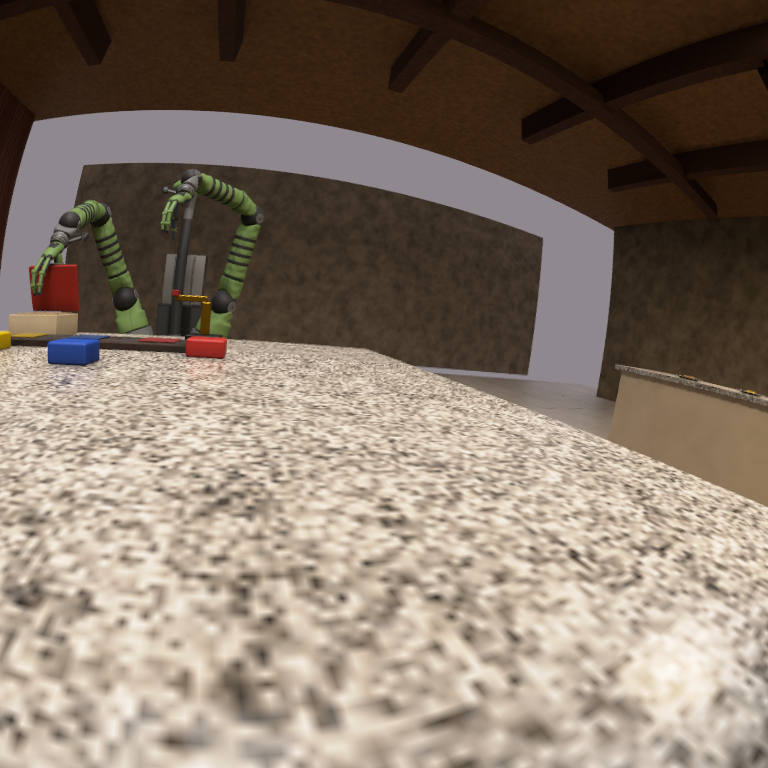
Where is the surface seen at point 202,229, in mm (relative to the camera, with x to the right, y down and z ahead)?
(-4072, -3466, 7104)

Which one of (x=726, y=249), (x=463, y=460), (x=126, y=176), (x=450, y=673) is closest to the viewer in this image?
(x=450, y=673)

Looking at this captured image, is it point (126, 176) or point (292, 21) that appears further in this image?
point (126, 176)

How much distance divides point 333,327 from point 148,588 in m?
8.71

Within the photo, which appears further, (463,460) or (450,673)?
(463,460)

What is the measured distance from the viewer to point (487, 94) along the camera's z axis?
3660 mm

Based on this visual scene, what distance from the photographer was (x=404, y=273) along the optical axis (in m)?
8.95

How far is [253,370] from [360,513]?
16.97 inches

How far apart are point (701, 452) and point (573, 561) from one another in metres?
3.00

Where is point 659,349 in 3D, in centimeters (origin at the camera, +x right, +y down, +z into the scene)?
(592.9, -74.3, 639.4)

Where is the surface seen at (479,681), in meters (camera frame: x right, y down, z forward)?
(0.028, 0.086, 0.080)

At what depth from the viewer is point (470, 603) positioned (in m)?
0.12

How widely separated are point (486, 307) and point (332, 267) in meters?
4.44

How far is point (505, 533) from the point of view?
16.8 cm

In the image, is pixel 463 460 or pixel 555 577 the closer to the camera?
pixel 555 577

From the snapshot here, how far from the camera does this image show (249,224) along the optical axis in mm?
1378

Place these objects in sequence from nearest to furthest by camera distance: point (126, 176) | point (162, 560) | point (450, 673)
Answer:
point (450, 673)
point (162, 560)
point (126, 176)

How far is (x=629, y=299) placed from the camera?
7.13 metres

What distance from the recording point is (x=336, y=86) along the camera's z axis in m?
3.86

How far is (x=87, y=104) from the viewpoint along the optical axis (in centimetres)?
325.6

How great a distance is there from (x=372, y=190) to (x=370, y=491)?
9.37m

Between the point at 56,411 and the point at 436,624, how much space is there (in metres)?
0.33

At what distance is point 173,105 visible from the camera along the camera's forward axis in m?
3.97
